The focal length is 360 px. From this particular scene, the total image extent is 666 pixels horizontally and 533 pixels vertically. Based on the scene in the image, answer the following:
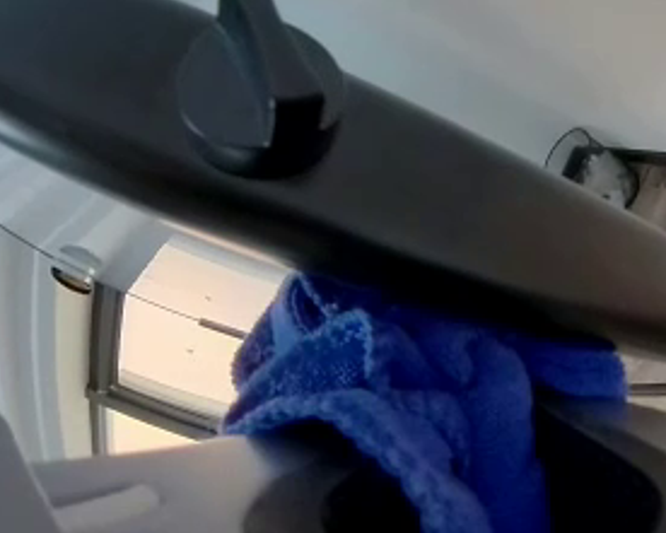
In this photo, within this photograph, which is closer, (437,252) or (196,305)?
(437,252)

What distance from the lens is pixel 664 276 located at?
0.078m

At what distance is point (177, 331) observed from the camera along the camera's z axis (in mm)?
1815

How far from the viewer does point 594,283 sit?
0.265ft

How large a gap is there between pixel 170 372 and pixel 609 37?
7.043ft

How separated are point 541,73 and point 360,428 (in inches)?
33.82

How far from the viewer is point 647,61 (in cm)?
37.1

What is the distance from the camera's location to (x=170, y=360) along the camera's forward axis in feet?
6.187

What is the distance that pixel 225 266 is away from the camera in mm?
1979

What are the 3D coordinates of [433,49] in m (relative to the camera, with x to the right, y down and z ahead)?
(0.230, -0.585, 0.863)

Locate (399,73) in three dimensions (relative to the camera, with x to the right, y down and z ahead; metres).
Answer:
(0.173, -0.605, 1.060)

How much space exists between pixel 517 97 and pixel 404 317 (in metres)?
1.052

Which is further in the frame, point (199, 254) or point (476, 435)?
point (199, 254)

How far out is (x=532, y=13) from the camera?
45.5 cm

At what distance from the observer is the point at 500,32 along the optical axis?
579 millimetres

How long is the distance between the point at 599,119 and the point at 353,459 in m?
0.985

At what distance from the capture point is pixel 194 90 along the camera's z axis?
0.079 metres

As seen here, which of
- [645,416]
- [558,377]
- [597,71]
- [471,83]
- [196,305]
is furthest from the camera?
[196,305]

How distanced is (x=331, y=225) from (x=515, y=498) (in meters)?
0.082

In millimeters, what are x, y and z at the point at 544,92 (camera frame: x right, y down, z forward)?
(508, -447, 751)

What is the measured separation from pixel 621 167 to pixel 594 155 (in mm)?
100

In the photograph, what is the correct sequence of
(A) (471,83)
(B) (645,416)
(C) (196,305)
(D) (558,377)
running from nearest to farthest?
(B) (645,416) < (D) (558,377) < (A) (471,83) < (C) (196,305)
